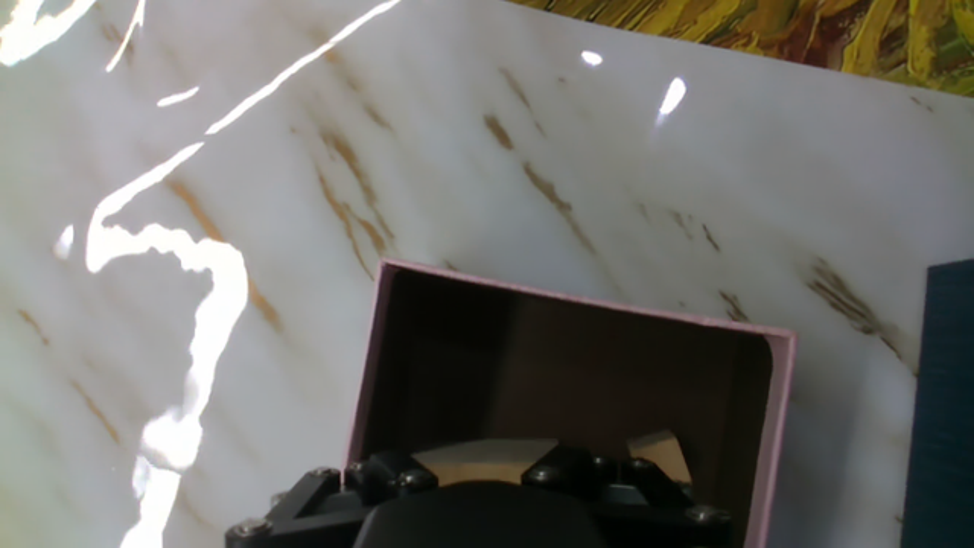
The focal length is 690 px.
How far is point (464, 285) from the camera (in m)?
0.31
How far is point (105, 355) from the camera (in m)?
0.33
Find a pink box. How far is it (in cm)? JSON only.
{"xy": [506, 360], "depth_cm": 30.5}
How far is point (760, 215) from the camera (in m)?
0.30
